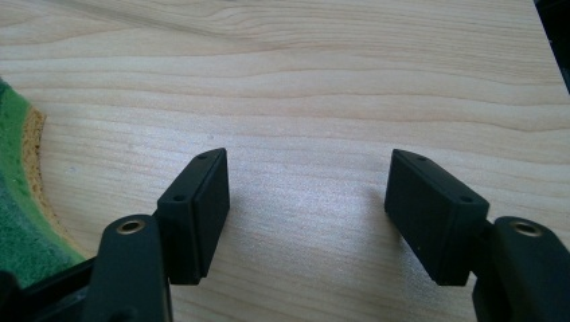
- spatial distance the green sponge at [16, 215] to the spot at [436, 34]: 194 mm
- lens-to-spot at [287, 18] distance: 161 mm
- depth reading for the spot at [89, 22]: 159 mm
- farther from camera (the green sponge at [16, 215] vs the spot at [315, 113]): The spot at [315, 113]
